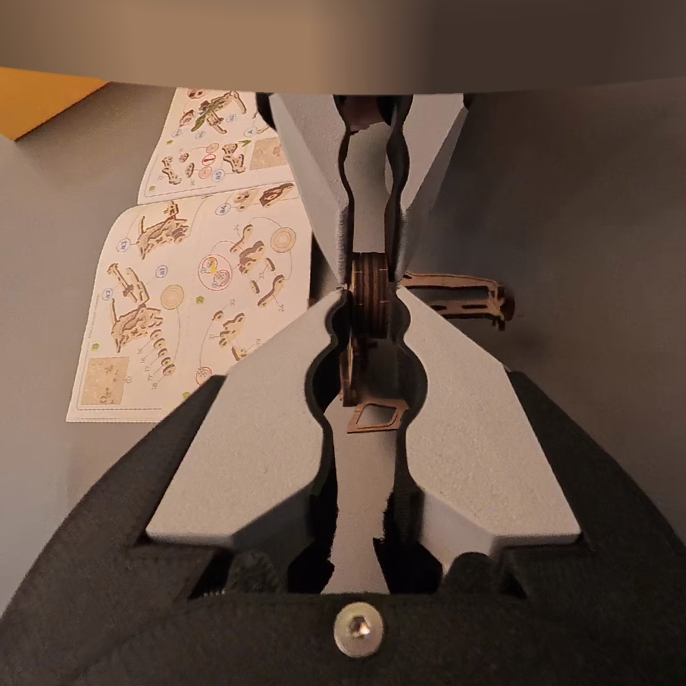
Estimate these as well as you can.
> I want the one farther from the camera, point (28,338) or point (679,492).
Point (28,338), it's more distant.
> Which one is more distant from the lens: point (48,192) or point (590,175)?
It would be point (48,192).
> What's the depth to point (186,414)?
Approximately 9 centimeters.
> Estimate how far point (151,122) lies from point (175,303) in the physical scene.
The distance is about 18 centimeters.
> How far into the scene is point (175,303), counting from the camera?
25 centimeters.
> What is the depth value of point (151,122)?
Close to 34 centimeters.
> Give the 3D distance separating point (590,175) and point (186,414).
Close to 22 centimeters.
